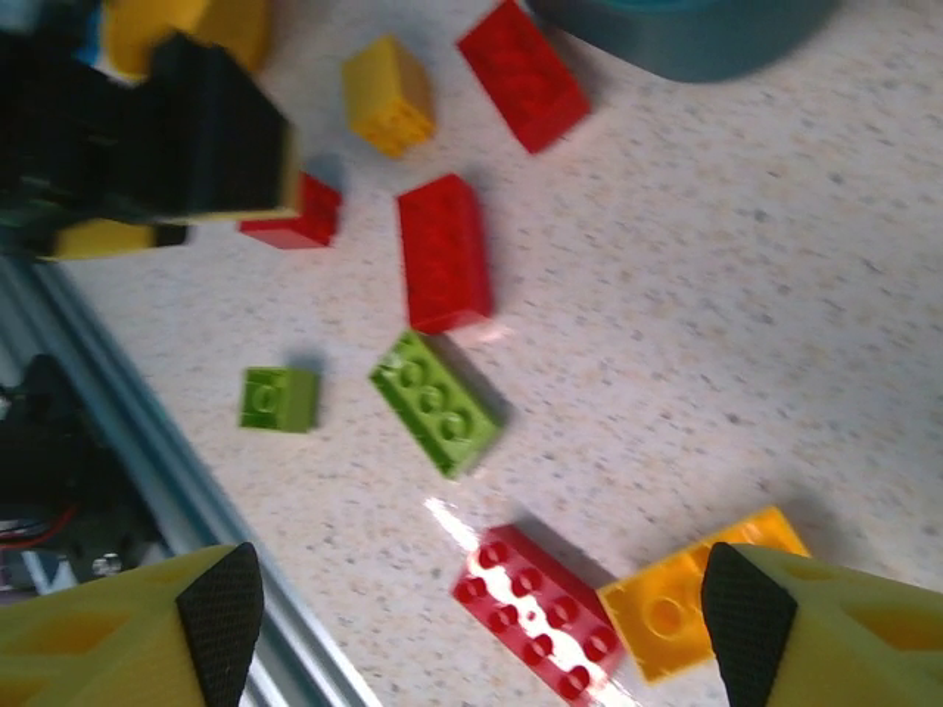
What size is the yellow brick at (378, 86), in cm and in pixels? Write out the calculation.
Actual size ≈ 4.9 cm
Endpoints: (357, 55), (416, 143)
Size in the image = √((416 - 357)² + (143 - 55)²) = 106 px
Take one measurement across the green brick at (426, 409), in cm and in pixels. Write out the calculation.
Actual size ≈ 3.0 cm
Endpoints: (407, 427), (457, 381)
Size in the image = √((457 - 407)² + (427 - 381)²) = 68 px
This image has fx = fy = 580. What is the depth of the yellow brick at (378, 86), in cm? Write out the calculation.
Depth = focal length × actual size / size in the image = 580 × 4.9 / 106 = 26.8 cm
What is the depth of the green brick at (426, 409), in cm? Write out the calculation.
Depth = focal length × actual size / size in the image = 580 × 3.0 / 68 = 25.6 cm
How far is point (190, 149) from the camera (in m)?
0.183
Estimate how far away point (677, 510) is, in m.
0.206
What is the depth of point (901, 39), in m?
0.195
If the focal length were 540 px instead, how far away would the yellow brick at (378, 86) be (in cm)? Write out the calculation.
Depth = focal length × actual size / size in the image = 540 × 4.9 / 106 = 25.0 cm
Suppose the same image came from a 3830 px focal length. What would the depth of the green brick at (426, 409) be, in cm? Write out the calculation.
Depth = focal length × actual size / size in the image = 3830 × 3.0 / 68 = 169.0 cm
